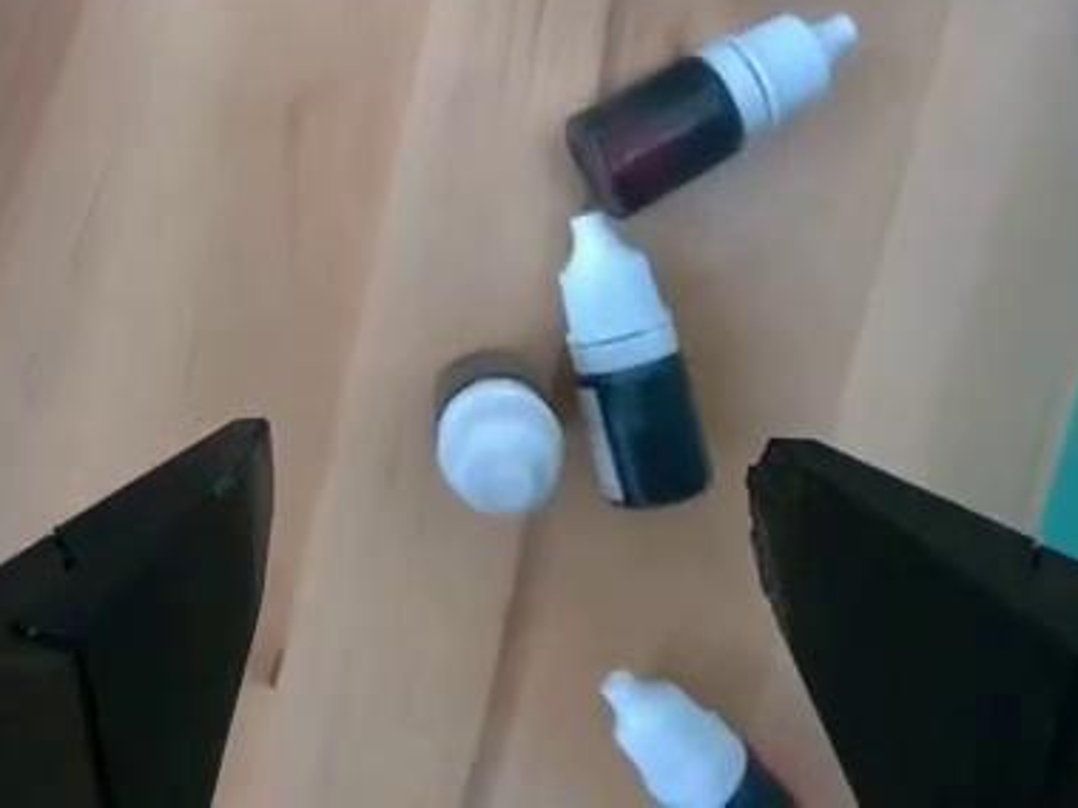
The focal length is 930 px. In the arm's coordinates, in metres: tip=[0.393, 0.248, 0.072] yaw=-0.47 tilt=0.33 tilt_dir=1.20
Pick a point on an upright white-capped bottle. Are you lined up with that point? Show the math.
Upright white-capped bottle: pixel (499, 439)
Spot straight below the gripper: (514, 434)
Error right in the image ≈ -0.002 m
Error up in the image ≈ -0.001 m
Image right, in the arm's axes = (cos(yaw), sin(yaw)) = (cos(-0.47), sin(-0.47)) = (0.892, -0.453)
Image up, in the arm's axes = (-sin(yaw), cos(yaw)) = (0.453, 0.892)
Move = error right * image right + error up * image up = -0.002 * (0.892, -0.453) + (-0.001) * (0.453, 0.892) = (-0.002, 0.000) m
Goal = tip + move = (0.393, 0.248) + (-0.002, 0.000) = (0.391, 0.248) m
Length of the move = sqrt((-0.002)^2 + 0.000^2) = 0.002 m
Lined up (within 0.02 m)? 0.002 < 0.02, so yes
